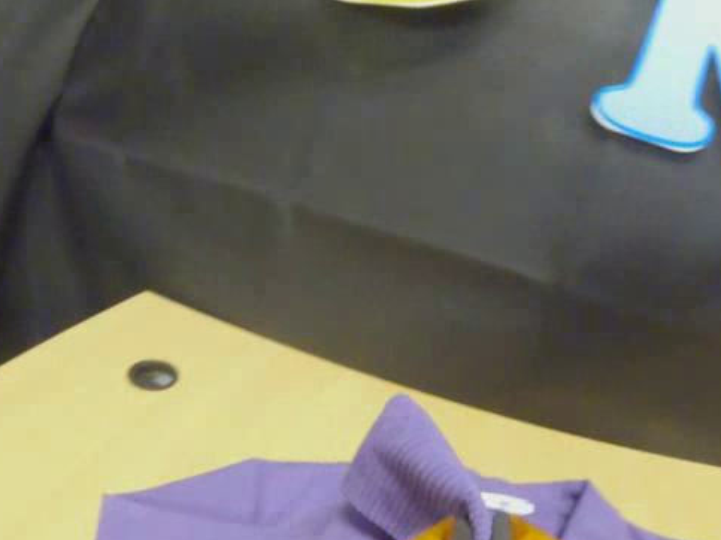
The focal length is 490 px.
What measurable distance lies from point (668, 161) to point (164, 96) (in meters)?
0.672

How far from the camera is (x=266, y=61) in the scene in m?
0.558

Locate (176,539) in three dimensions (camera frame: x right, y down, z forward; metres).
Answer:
(-0.130, 0.184, 0.243)

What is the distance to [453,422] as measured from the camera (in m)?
0.504

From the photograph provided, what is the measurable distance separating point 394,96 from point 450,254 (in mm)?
210

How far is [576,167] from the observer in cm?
43.3

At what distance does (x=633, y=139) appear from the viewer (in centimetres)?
40.3

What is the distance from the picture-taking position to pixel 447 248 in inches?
19.83

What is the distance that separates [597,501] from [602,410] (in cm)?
15.8

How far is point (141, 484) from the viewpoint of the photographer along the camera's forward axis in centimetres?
34.2

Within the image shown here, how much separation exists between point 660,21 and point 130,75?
74.9 centimetres

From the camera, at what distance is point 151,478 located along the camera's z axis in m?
0.351

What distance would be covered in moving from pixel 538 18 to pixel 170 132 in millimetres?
513

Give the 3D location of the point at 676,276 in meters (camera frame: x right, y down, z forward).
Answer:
(0.322, 0.003, 0.413)

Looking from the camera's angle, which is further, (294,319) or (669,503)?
(294,319)

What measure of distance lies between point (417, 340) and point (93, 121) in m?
0.696

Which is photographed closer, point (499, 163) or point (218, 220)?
point (499, 163)

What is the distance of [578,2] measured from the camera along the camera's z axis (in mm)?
403

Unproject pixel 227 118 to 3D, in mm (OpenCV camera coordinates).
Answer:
(-185, -226, 593)

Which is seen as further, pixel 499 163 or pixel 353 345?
pixel 353 345

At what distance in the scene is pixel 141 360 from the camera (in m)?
0.515
